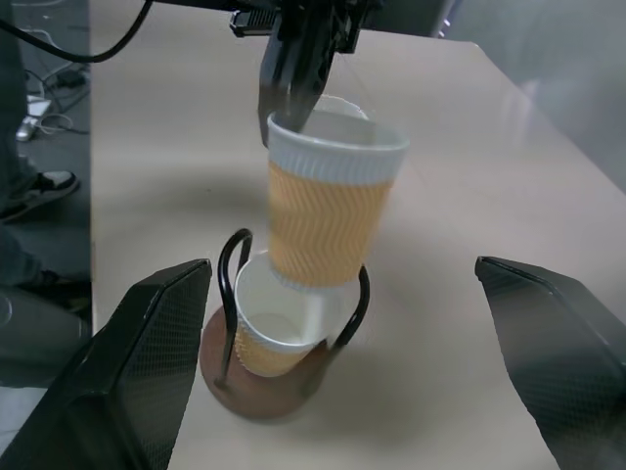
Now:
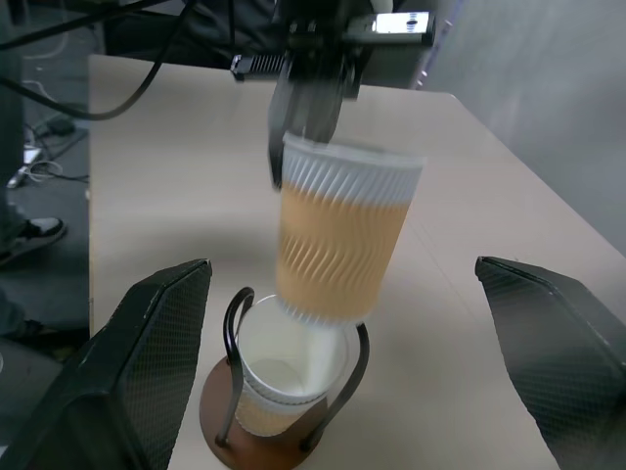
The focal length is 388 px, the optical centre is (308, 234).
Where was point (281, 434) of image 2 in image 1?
[282, 375]
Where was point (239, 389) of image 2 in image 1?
[233, 331]
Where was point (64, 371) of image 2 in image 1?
on the gripper
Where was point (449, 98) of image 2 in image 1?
[471, 48]
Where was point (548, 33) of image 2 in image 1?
out of view
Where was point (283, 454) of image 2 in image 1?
[281, 398]
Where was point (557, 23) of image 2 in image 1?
out of view
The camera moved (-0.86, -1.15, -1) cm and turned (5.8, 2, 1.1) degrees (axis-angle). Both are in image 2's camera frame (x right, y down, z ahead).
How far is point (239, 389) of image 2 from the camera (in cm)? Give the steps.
Same point in image 1: (233, 331)
Lens distortion: small
Without the rotation = (233, 331) rotated by (-5.8, -2, -1.1) degrees = (219, 377)
Disparity in x = 219 − 239 = -20 px
Pixels from centre = 219 − 308 = -89 px
Depth = (focal length × move right − pixels from centre × move ahead) / disparity = (388 × (-0.86) − (-89) × (-1)) / (-20) = (-333.68 − 89) / (-20) = -422.68 / (-20) = 21.1 cm
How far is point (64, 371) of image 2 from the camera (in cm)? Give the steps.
Same point in image 1: it moves with the camera, so can't triangulate
Estimated depth ≈ 5.9 cm
